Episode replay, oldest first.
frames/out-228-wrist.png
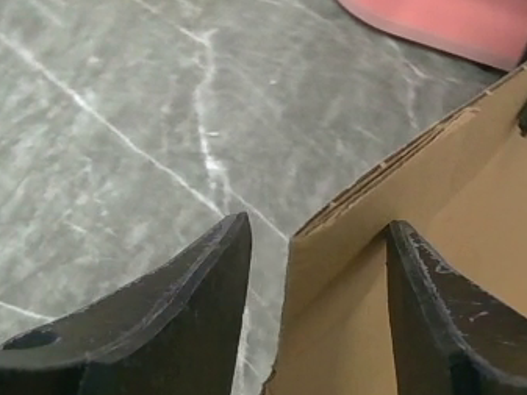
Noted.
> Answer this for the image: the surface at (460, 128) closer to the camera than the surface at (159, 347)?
no
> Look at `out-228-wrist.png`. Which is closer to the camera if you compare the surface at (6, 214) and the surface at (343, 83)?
surface at (6, 214)
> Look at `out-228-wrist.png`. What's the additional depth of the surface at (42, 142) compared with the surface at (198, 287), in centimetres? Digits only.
37
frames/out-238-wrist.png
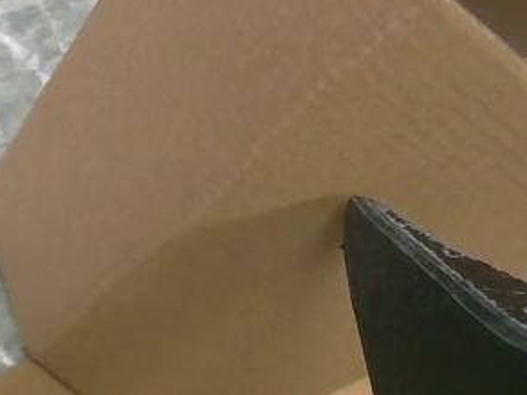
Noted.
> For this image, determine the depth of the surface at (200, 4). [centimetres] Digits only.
16
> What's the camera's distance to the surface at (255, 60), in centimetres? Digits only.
15
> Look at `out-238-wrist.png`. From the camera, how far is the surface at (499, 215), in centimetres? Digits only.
16
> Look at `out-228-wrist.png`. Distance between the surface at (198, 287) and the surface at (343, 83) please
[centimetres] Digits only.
46
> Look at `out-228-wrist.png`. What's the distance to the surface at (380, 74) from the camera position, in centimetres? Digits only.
55
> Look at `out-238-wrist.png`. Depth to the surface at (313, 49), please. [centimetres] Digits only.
14
